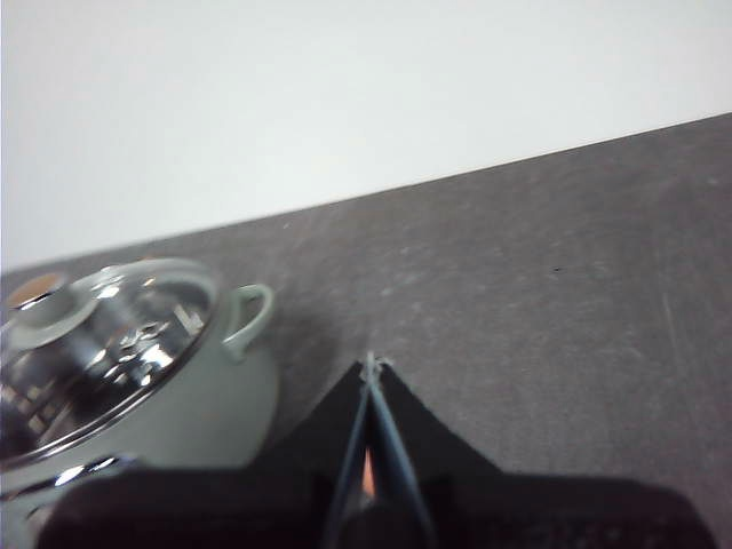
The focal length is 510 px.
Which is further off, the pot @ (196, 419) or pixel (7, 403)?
pixel (7, 403)
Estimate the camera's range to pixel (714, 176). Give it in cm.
58.3 cm
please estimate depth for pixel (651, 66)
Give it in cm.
67.0 cm
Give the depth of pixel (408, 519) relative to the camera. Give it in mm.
81 mm
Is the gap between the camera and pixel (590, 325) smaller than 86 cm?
yes
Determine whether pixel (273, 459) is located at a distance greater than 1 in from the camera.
yes
